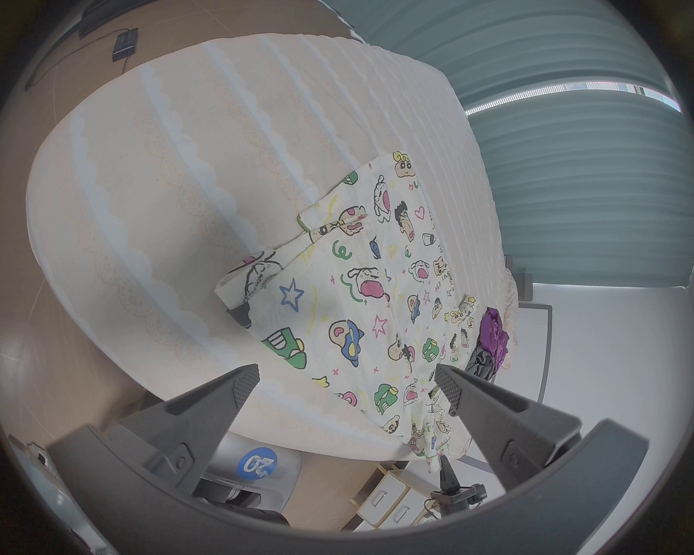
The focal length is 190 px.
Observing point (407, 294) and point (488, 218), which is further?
point (488, 218)

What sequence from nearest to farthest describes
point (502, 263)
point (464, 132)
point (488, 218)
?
point (464, 132), point (488, 218), point (502, 263)

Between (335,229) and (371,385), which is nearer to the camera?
(335,229)

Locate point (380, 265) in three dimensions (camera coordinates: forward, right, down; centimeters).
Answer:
(19.6, 3.6, -1.3)

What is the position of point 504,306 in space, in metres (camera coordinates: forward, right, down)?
(1.119, 1.168, 0.220)

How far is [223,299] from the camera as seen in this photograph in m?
0.11

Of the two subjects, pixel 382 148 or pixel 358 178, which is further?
pixel 382 148

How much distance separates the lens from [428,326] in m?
0.33

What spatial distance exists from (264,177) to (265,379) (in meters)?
0.18

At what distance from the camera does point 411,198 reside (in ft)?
0.92

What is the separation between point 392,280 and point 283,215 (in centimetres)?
16.3

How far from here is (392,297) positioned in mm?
247

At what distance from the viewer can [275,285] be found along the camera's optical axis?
0.13 m

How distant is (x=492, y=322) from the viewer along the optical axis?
2.075 feet

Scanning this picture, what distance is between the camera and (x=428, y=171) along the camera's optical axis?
340mm

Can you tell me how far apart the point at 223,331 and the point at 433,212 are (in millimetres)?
384

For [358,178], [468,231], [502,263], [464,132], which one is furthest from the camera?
[502,263]

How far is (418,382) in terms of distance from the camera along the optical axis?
28.2 centimetres

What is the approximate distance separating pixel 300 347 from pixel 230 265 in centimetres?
8.8

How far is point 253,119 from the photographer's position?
132mm

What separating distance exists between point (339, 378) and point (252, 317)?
0.382 feet

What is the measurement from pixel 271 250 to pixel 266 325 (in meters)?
0.06

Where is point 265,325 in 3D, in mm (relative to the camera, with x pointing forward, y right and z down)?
(130, -60, 36)
